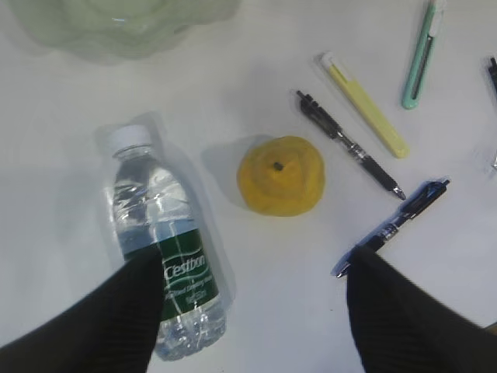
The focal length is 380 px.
For the bottle near column 151, row 206 to come late in a sideways sweep across the picture, which side should the sweep start on, left or right?
Right.

Looking through the camera, which side of the yellow pear does the bottle near column 151, row 206 sit on, left or right?
Left.

